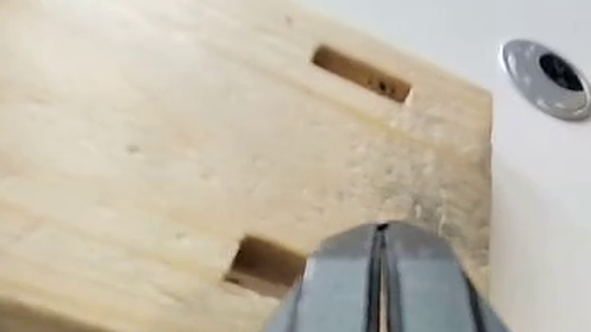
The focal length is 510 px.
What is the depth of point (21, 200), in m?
0.100
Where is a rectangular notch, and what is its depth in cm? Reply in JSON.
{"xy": [329, 60], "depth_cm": 16.7}
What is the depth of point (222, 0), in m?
0.158
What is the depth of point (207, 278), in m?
0.105
